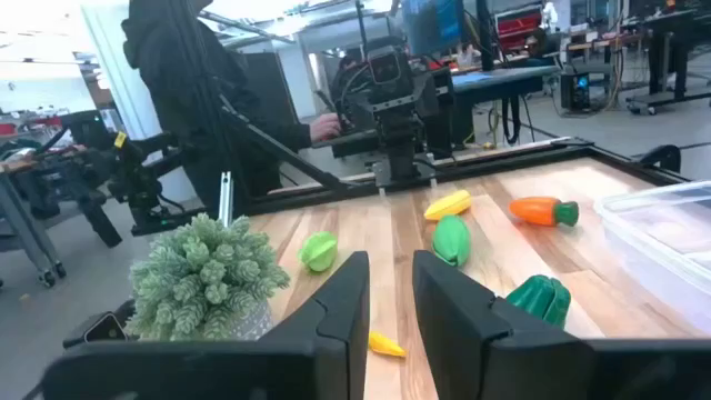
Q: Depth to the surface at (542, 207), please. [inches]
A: 19 in.
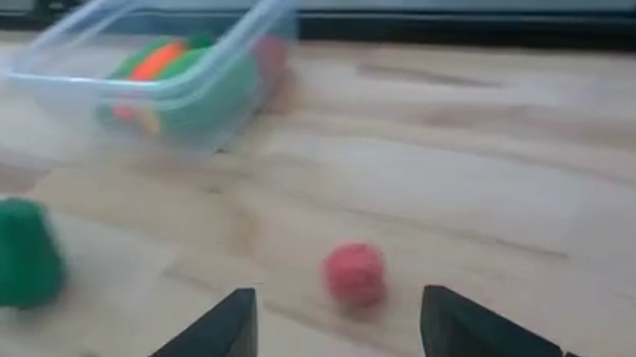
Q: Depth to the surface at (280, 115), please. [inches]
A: 14 in.
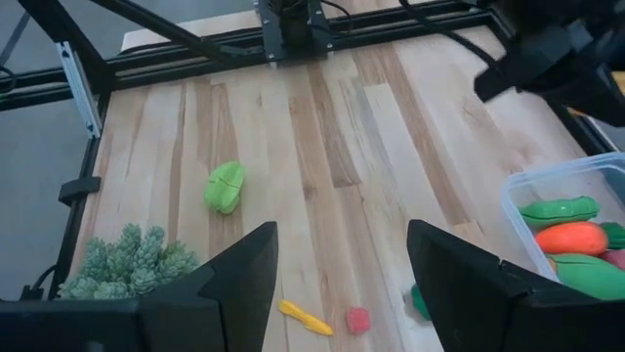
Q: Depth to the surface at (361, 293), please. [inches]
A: 15 in.
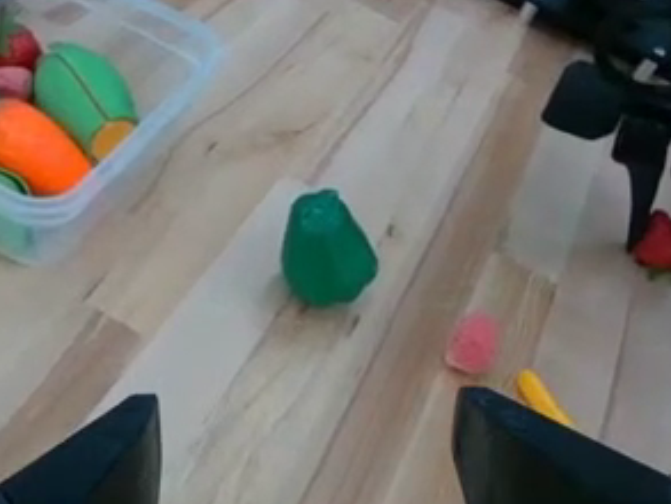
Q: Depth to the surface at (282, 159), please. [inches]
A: 18 in.
